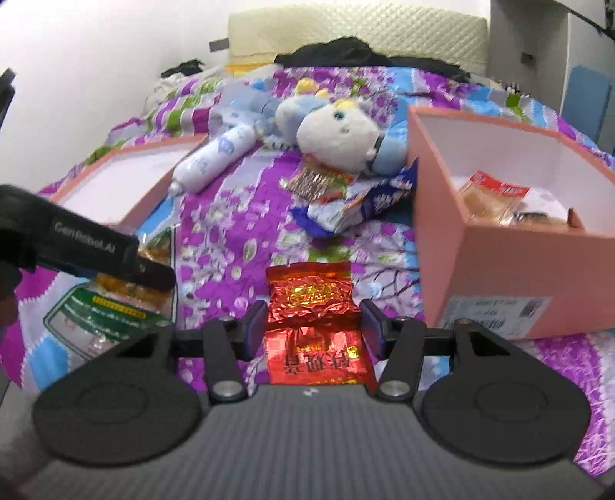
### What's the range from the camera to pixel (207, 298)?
26.6 centimetres.

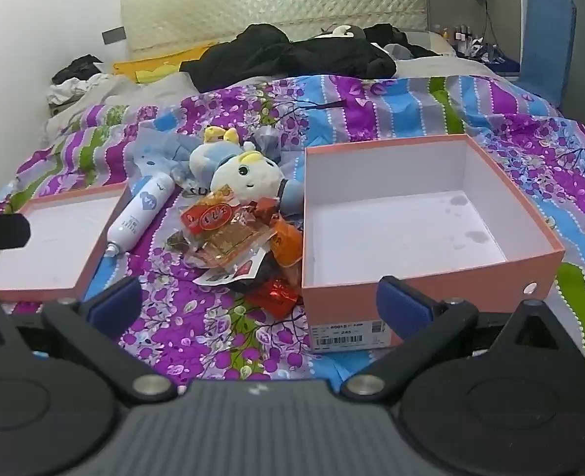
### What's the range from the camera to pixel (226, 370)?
41.9 centimetres.

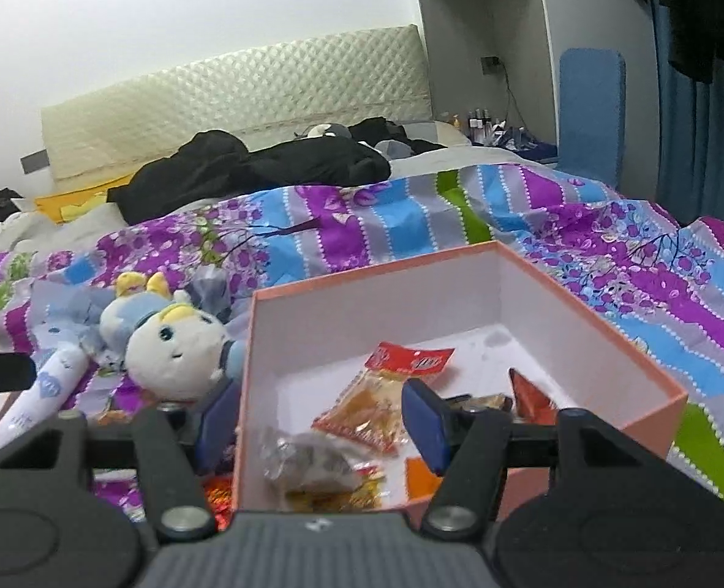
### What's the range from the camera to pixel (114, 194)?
107.6 centimetres.

